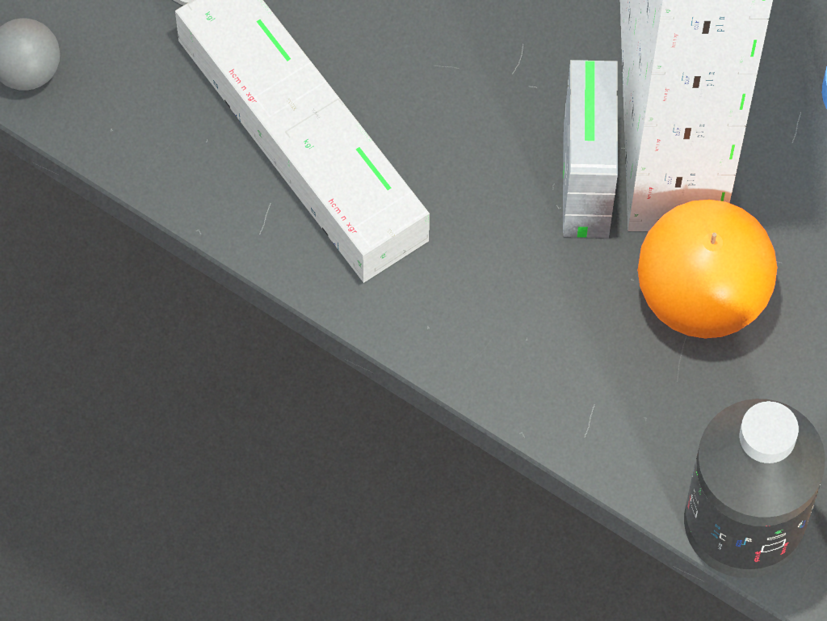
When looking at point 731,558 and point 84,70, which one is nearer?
point 731,558

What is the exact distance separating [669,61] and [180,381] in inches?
36.28

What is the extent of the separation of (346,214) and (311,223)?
0.154ft

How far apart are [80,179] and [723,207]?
0.383 metres

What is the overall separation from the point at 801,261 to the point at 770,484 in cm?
22.0

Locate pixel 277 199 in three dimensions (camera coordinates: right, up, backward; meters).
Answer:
(-0.080, 0.066, -2.009)

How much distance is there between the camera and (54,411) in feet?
8.659

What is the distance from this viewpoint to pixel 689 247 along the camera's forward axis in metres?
1.920

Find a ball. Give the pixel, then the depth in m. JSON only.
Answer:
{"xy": [27, 54], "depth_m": 2.002}

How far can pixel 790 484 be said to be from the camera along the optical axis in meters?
1.819

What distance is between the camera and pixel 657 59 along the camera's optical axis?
1804 mm

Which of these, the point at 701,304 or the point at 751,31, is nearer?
the point at 751,31

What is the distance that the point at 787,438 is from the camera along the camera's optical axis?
5.896 ft

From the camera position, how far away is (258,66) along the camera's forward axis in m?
2.000

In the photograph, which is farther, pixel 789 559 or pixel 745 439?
pixel 789 559

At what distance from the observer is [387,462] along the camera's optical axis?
2624mm

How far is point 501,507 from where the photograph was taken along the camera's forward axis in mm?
2610

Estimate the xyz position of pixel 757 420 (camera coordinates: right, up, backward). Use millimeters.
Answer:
(182, -58, -1801)

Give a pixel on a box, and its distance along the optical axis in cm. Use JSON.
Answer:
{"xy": [305, 131], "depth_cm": 198.3}
